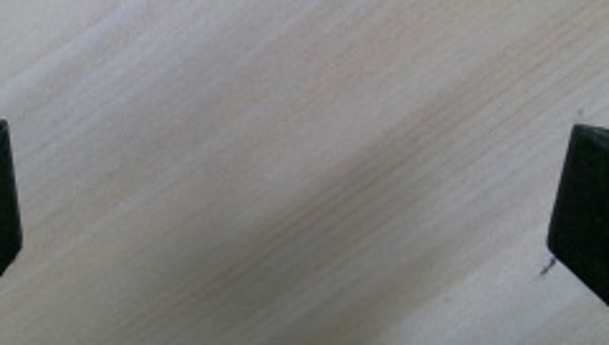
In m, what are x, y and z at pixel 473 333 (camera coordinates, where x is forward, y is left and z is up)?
(0.138, -0.040, -0.038)

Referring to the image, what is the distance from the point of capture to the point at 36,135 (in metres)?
0.14

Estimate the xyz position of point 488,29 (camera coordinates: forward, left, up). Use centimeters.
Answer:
(14.2, -4.6, 3.6)

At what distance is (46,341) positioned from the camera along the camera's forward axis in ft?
0.43

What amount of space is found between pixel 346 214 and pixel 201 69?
0.05 m

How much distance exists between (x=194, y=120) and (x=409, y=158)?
55 millimetres

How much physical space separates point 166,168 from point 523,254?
0.09 metres

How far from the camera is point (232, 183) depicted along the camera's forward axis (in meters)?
0.14

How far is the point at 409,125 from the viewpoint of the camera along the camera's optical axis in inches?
5.51

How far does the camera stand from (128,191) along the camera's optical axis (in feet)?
0.44

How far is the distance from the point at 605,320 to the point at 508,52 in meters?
0.07

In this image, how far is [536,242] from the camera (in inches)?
5.52

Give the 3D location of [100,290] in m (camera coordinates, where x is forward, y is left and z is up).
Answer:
(0.134, 0.051, -0.029)

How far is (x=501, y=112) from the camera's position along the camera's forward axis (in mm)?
141

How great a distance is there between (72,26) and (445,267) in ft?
0.37

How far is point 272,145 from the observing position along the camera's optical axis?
5.43 inches

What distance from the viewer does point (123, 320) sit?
0.13 m
